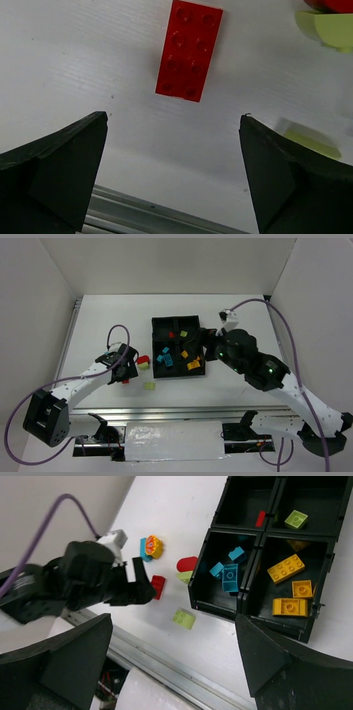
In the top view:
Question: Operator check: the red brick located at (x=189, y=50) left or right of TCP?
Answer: right

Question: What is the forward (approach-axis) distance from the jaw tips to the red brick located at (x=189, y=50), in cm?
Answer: roughly 4.5 cm

